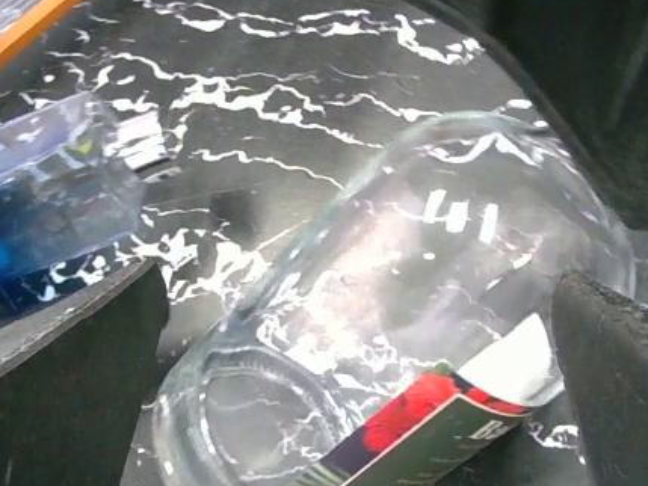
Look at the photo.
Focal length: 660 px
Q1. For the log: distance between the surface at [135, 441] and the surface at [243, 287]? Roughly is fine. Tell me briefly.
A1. Looks like 89 millimetres.

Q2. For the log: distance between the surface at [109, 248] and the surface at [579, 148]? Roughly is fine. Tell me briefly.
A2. Looks like 291 millimetres.

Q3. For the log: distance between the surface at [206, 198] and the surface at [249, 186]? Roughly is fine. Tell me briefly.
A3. Looks like 27 millimetres.

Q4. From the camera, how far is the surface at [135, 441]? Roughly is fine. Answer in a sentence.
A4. Its depth is about 325 millimetres.

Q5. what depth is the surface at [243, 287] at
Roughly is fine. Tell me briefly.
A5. 339 millimetres or so.

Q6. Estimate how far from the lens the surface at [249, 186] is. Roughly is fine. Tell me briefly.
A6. 363 millimetres, roughly.

